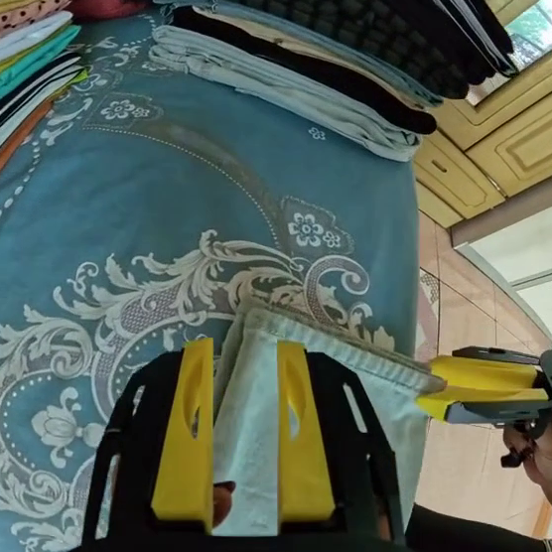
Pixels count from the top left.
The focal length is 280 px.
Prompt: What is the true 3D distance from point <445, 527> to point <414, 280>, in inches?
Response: 15 inches

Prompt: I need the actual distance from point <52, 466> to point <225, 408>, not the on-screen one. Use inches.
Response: 7 inches

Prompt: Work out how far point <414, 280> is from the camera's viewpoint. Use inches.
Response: 15 inches

